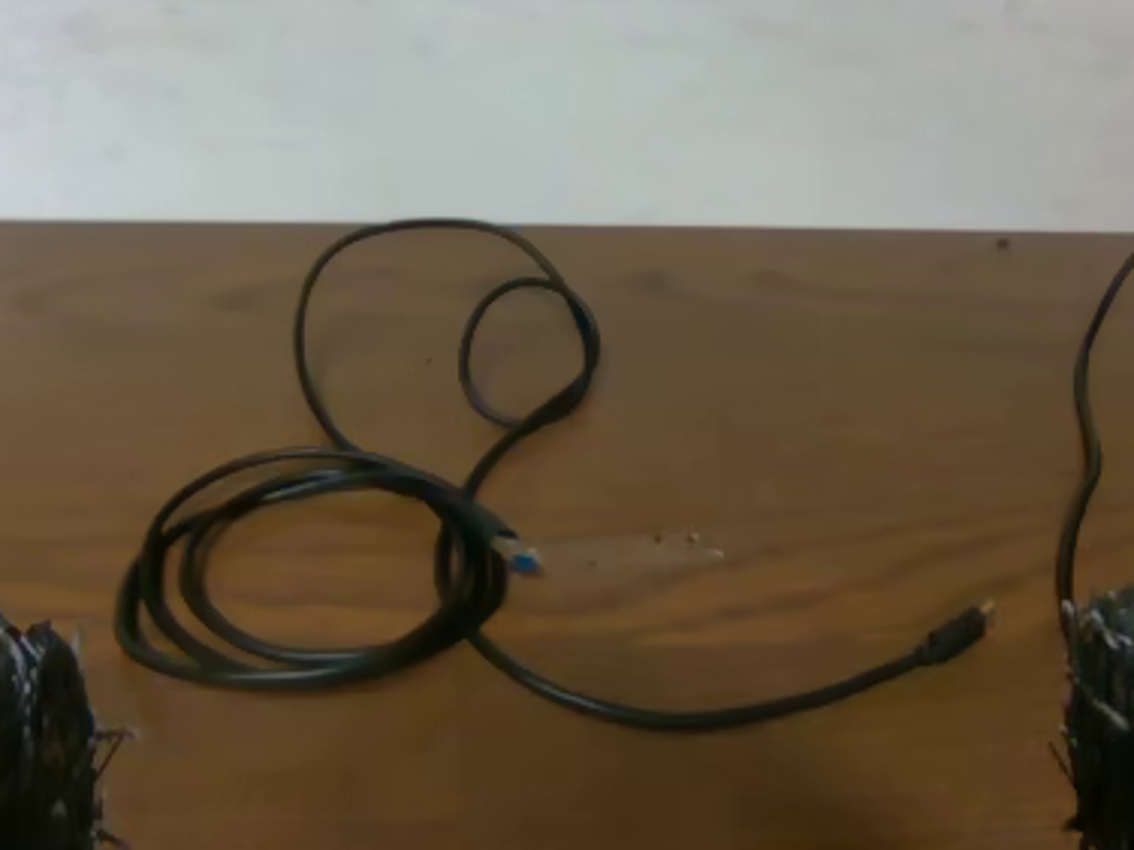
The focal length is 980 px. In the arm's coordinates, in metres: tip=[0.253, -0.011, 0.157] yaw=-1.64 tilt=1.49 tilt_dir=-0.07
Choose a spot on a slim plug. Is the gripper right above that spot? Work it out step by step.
Slim plug: at (963, 634)
Spot straight below the gripper: below the picture
Offset right in the picture: about 0.135 m
Offset up in the picture: about 0.176 m
Picture right, in the arm's axes = (cos(yaw), sin(yaw)) = (cos(-1.64), sin(-1.64)) = (-0.069, -0.998)
Picture up, in the arm's axes = (-sin(yaw), cos(yaw)) = (0.998, -0.069)
Move = offset right * picture right + offset up * picture up = 0.135 * (-0.069, -0.998) + 0.176 * (0.998, -0.069) = (0.166, -0.147) m
Target = tip + move = (0.253, -0.011) + (0.166, -0.147) = (0.419, -0.158) m
Length of the move = sqrt(0.166^2 + (-0.147)^2) = 0.222 m
Lined up (within 0.02 m)? 0.222 >= 0.02, so no
